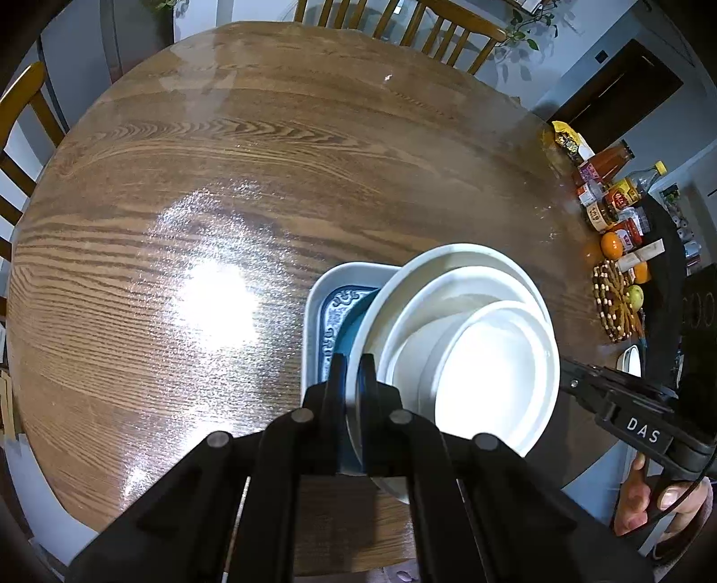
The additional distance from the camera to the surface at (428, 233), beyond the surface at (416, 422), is 16.9 cm.
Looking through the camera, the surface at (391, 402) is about 8.3 cm away.
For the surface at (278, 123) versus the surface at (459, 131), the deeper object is the surface at (459, 131).
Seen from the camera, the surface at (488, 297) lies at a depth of 12.3 cm.
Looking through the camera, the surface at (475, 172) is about 29.8 cm away.
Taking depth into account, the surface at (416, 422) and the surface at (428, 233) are 19.8 cm apart.
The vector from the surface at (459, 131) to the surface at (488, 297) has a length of 31.4 cm.
